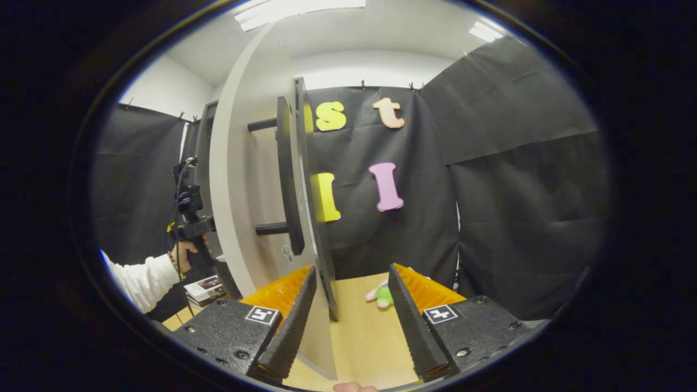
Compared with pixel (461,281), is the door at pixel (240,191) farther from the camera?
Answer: nope
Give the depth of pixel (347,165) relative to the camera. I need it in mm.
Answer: around 1018 millimetres
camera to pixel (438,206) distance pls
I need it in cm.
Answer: around 96.7 centimetres
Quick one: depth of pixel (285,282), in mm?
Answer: around 105 millimetres
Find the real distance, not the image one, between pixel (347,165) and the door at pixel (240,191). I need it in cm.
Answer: around 94.3 centimetres
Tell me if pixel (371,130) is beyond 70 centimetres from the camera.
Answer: yep
